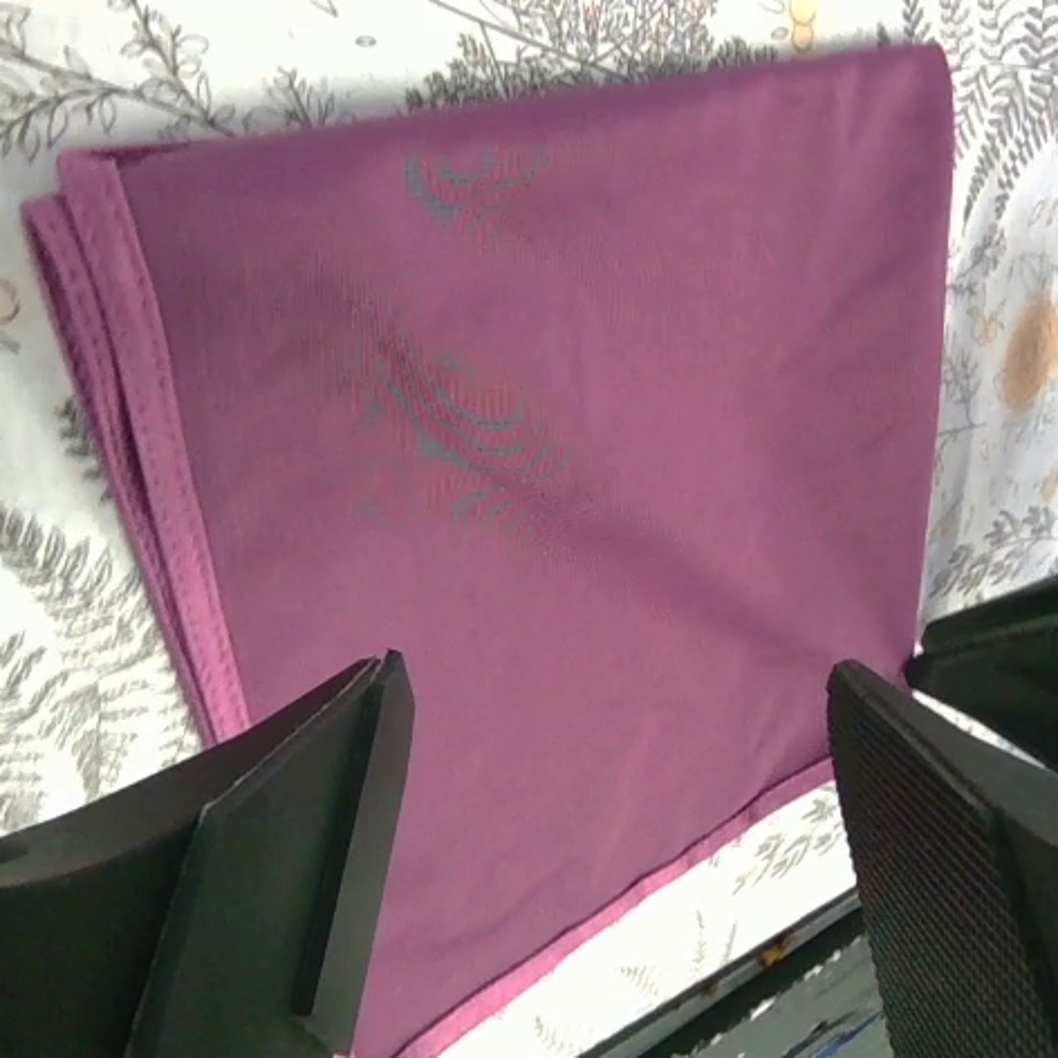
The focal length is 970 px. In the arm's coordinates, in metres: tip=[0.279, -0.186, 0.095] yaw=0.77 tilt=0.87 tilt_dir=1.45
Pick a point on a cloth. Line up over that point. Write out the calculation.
Cloth: at (505, 442)
Going straight down, the gripper lands at: (368, 538)
Gap right in the picture: about 0.037 m
Gap up in the picture: about 0.015 m
Picture right, in the arm's axes = (cos(yaw), sin(yaw)) = (cos(0.77), sin(0.77)) = (0.718, 0.696)
Picture up, in the arm's axes = (-sin(yaw), cos(yaw)) = (-0.696, 0.718)
Move = gap right * picture right + gap up * picture up = 0.037 * (0.718, 0.696) + 0.015 * (-0.696, 0.718) = (0.016, 0.037) m
Goal = tip + move = (0.279, -0.186) + (0.016, 0.037) = (0.295, -0.149) m
Length of the move = sqrt(0.016^2 + 0.037^2) = 0.040 m
Lined up before moving (within 0.02 m)? 0.040 >= 0.02, so no
